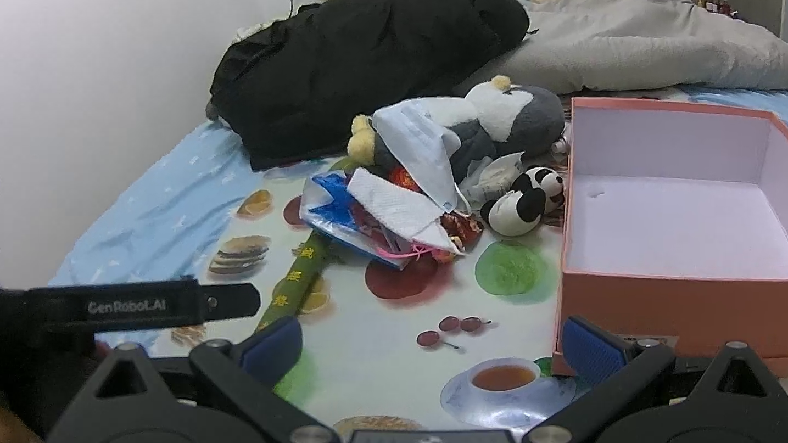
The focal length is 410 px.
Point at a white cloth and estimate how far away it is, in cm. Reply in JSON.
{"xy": [392, 206], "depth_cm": 44.5}
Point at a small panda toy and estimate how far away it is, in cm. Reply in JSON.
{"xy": [521, 206], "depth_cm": 44.4}
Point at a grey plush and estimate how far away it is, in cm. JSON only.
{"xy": [513, 113], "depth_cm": 54.7}
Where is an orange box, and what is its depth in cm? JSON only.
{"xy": [700, 283], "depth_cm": 22.1}
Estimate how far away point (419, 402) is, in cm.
32.0
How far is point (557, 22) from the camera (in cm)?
88.0
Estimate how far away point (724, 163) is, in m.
0.468
